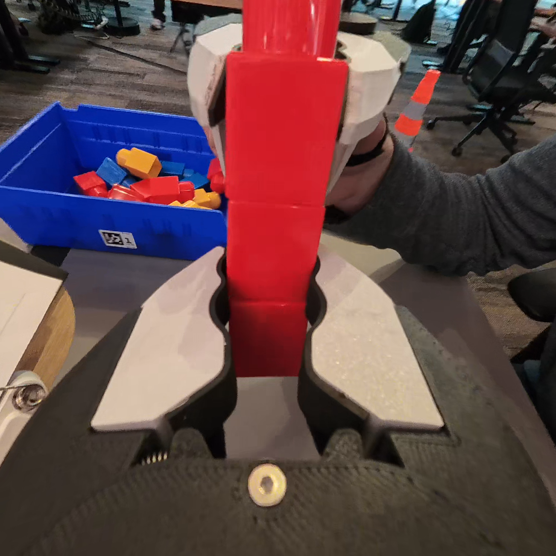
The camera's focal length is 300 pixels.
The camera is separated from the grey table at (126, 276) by 38 cm.
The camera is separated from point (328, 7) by 8 cm.
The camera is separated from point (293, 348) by 13 cm.
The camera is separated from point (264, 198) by 9 cm.
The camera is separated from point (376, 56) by 12 cm.
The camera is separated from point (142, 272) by 39 cm.
